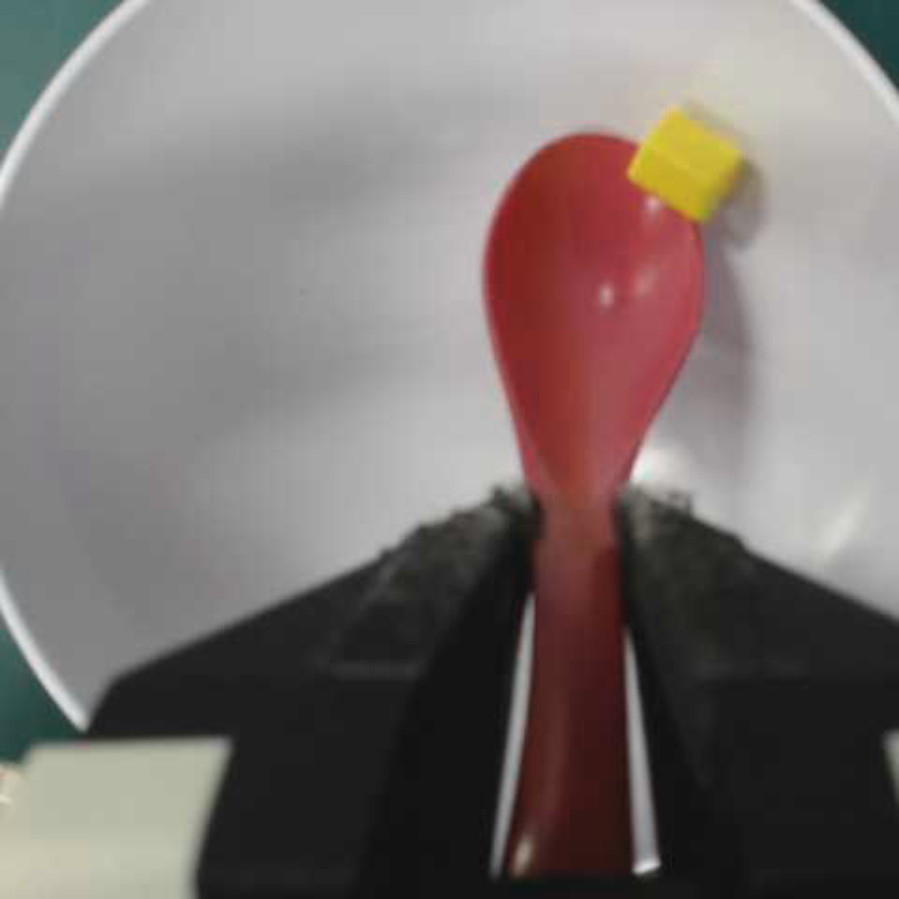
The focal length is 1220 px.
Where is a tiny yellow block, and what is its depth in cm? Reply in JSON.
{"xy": [684, 163], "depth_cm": 19.5}
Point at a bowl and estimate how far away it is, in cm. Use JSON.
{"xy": [244, 356], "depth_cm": 21.9}
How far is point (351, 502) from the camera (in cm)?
22.7
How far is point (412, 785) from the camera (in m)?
0.092
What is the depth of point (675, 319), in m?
0.185
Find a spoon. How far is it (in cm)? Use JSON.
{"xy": [592, 317], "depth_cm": 18.5}
